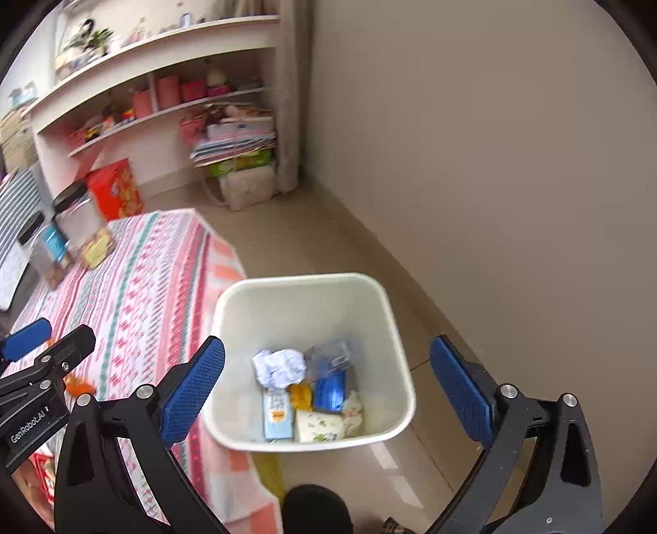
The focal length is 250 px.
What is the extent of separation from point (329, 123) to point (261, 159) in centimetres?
29.5

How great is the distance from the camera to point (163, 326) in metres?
0.280

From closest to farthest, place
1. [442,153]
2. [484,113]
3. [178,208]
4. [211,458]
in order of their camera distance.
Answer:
1. [211,458]
2. [484,113]
3. [442,153]
4. [178,208]

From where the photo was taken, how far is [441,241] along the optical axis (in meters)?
0.478

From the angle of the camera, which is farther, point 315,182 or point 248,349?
point 315,182

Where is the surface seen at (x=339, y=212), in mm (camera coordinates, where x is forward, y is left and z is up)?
(845, -36, 187)

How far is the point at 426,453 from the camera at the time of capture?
0.374 metres

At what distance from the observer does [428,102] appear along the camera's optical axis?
0.384 meters

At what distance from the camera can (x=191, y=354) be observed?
0.256 meters

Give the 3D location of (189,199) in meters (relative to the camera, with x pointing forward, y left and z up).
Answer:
(1.017, 0.645, 0.319)

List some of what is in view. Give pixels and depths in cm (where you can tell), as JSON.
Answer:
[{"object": "red box", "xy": [115, 189]}, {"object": "carton", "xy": [277, 415], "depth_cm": 40.0}, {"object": "beige wall", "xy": [492, 164], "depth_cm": 31.7}, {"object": "crumpled white paper ball", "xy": [280, 367], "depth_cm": 41.2}, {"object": "paper cup", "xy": [320, 426], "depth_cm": 37.1}, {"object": "blue packet", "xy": [330, 390], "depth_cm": 43.3}]

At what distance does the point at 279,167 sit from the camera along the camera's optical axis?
0.908 metres

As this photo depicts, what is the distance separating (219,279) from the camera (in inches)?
16.07

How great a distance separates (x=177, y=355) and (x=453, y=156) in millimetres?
526

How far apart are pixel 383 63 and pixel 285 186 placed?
0.623 meters

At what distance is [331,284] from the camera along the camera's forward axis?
1.157 feet

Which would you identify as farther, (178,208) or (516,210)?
(178,208)

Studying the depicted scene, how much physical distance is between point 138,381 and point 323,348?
30.2cm
